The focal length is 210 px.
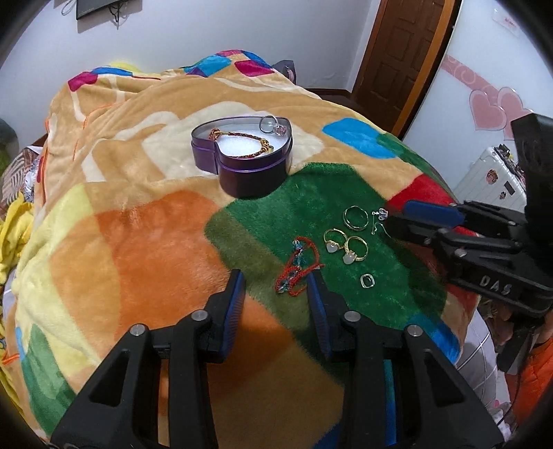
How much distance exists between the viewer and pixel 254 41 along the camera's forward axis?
42.66 inches

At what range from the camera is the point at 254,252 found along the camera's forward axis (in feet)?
0.45

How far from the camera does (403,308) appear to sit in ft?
0.39

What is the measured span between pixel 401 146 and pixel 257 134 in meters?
0.23

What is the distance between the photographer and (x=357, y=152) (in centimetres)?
22.7

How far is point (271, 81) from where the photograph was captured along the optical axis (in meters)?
0.56

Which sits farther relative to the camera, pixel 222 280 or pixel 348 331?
pixel 222 280

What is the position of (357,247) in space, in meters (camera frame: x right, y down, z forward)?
(0.059, 0.018, 0.148)

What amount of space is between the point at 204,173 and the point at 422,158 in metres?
0.33

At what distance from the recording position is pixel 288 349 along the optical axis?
3.77 inches

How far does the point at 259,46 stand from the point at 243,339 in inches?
66.44

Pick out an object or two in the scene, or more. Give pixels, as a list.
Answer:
- heart tin (241,152)

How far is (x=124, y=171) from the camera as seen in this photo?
0.17 metres

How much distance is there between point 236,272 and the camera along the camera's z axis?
11.2 centimetres

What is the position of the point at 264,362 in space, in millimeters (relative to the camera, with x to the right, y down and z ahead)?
(-6, 68, 87)

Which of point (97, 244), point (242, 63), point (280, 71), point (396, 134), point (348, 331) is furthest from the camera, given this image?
point (280, 71)

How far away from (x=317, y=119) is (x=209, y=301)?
0.27 metres

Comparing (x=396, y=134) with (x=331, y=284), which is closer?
(x=331, y=284)
